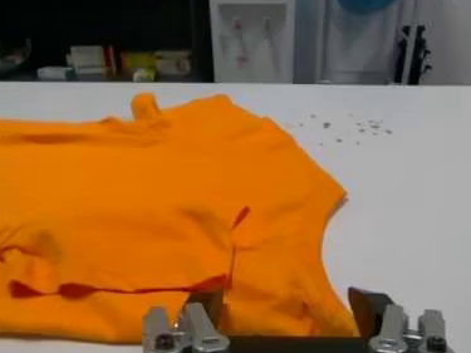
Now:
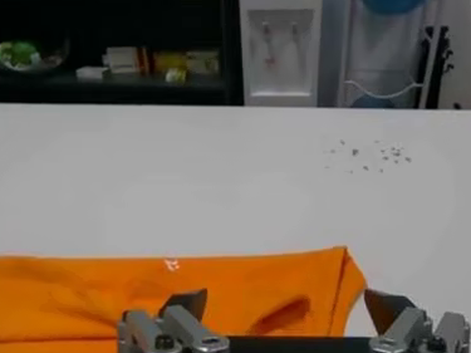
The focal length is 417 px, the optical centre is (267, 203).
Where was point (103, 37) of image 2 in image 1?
[66, 35]
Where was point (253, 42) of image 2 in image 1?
[223, 38]
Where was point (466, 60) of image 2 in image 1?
[443, 60]
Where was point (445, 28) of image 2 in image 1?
[421, 27]
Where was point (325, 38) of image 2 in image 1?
[300, 38]
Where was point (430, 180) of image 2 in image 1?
[415, 152]
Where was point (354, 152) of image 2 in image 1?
[326, 125]
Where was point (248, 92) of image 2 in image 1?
hidden
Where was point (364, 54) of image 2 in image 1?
[340, 55]
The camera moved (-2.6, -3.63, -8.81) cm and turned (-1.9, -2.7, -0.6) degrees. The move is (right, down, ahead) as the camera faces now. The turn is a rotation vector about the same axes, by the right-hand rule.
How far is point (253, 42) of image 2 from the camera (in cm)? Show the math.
Match in image 1: (223, 38)
Lens distortion: small
Corrected for the turn = (223, 38) rotated by (1.9, 2.7, 0.6) degrees = (244, 22)
Disparity in y = 22 − 42 = -20 px
Pixels from centre = 22 − 203 = -181 px
Depth = (focal length × move down − pixels from centre × move ahead) / disparity = (417 × (-3.63) − (-181) × (-8.81)) / (-20) = (-1513.71 − 1594.61) / (-20) = -3108.32 / (-20) = 155.4 cm
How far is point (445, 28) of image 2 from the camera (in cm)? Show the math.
Match in image 1: (421, 27)
Lens distortion: small
Corrected for the turn = (421, 27) rotated by (1.9, 2.7, 0.6) degrees = (448, 9)
Disparity in y = 9 − 28 = -19 px
Pixels from centre = 9 − 203 = -194 px
Depth = (focal length × move down − pixels from centre × move ahead) / disparity = (417 × (-3.63) − (-194) × (-8.81)) / (-19) = (-1513.71 − 1709.14) / (-19) = -3222.85 / (-19) = 169.6 cm
